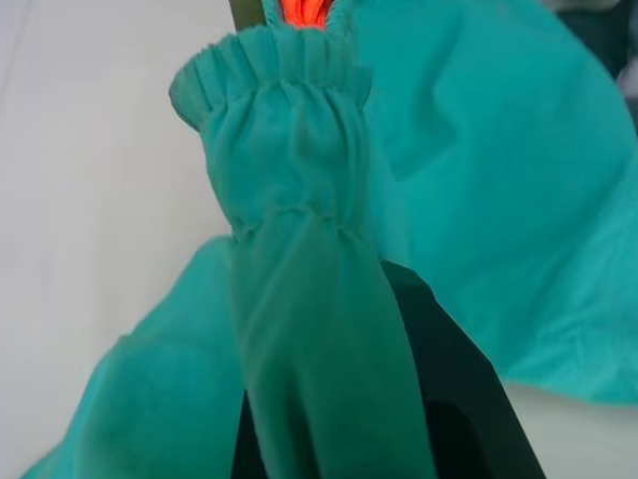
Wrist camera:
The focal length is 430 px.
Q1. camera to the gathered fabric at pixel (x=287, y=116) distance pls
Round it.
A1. 7 cm

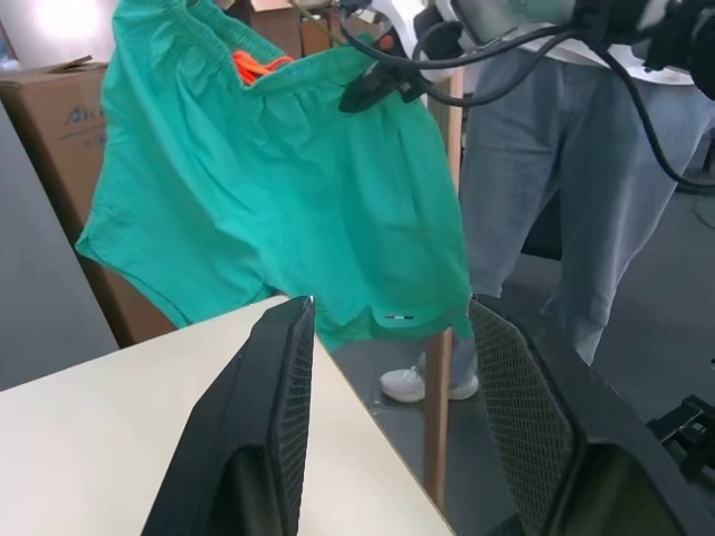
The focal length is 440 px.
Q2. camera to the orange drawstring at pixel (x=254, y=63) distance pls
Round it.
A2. 43 cm

